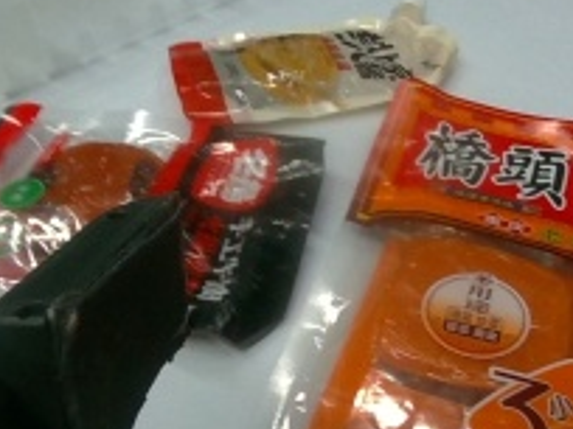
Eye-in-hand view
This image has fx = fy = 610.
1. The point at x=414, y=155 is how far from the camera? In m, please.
0.269
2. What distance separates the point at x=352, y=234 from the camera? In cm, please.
25.7
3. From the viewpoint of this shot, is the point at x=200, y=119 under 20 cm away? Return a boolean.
False
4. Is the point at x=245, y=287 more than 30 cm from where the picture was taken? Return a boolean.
False
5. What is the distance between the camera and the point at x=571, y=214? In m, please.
0.240
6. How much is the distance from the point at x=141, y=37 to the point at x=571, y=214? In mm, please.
274
